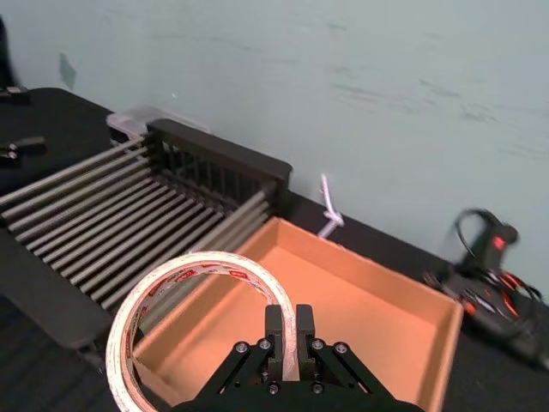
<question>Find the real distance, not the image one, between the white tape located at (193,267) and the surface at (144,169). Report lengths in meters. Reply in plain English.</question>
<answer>A straight line from the white tape located at (193,267) to the surface at (144,169) would be 0.311 metres long.</answer>
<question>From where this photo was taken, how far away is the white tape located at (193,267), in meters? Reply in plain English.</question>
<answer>The z-distance from the camera to the white tape located at (193,267) is 0.189 metres.</answer>
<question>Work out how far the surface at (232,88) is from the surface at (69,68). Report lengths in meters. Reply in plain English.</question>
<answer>The distance from the surface at (232,88) to the surface at (69,68) is 0.468 metres.</answer>
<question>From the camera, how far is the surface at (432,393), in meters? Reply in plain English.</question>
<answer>Along the camera's viewing axis, the surface at (432,393) is 0.237 metres out.</answer>
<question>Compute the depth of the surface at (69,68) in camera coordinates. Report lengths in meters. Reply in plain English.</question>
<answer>The photo places the surface at (69,68) at a depth of 0.713 metres.</answer>
